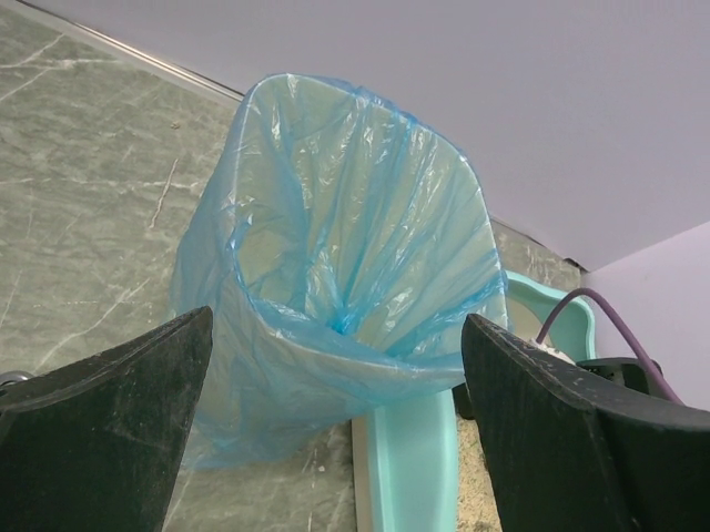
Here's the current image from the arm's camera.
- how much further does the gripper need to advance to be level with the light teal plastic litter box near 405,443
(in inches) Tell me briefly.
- 2.0 inches.
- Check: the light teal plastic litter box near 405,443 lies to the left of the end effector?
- nope
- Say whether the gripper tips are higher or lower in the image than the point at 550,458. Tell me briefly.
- In the image, the gripper tips appear higher than the point at 550,458.
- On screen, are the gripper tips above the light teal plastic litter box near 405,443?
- Yep.
